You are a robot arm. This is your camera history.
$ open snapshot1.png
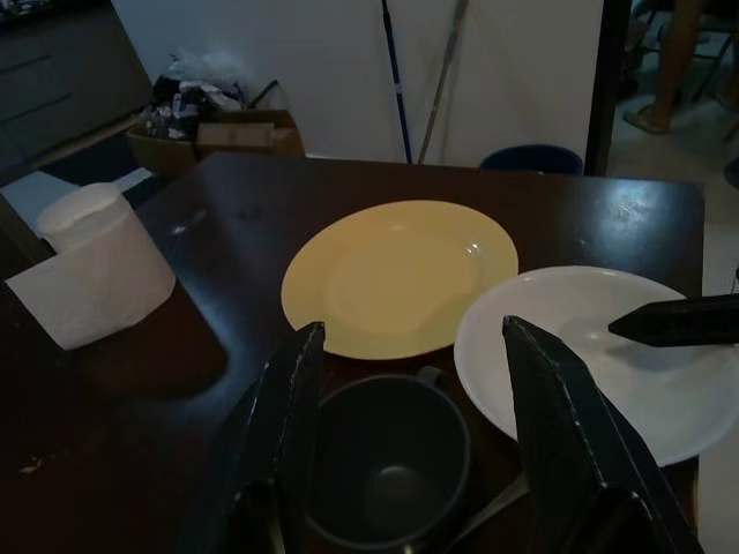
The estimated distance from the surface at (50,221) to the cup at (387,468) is 367 mm.
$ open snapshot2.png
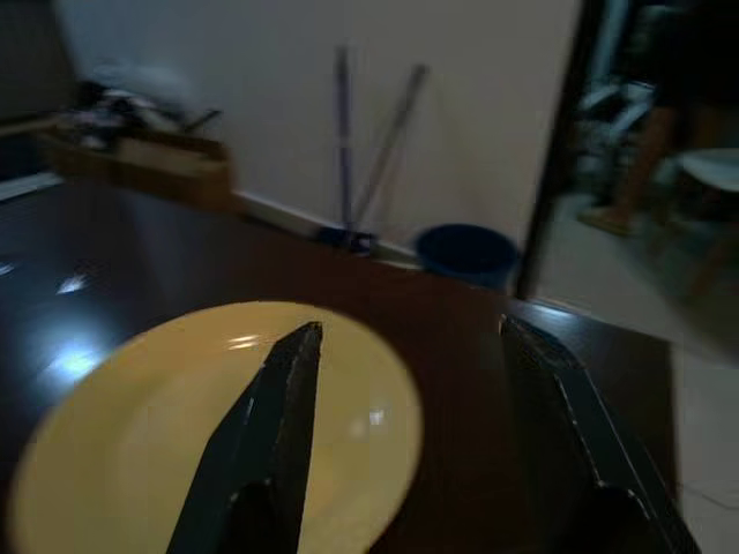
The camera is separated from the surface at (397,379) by 298 mm.
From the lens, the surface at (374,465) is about 252 mm away.
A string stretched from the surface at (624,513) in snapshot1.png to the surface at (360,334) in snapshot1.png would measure 326 mm.
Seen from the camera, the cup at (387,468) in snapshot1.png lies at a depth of 291 mm.
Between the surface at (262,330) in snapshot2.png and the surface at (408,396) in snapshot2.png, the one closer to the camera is the surface at (408,396) in snapshot2.png.
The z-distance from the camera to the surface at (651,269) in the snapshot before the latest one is 390 mm.
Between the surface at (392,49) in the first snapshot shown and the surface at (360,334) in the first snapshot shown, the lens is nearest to the surface at (360,334) in the first snapshot shown.
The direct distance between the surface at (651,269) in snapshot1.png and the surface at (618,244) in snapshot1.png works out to 40 mm.
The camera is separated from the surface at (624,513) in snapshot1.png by 64 mm.
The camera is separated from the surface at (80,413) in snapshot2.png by 281 mm.
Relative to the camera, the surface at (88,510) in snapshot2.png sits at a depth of 238 mm.
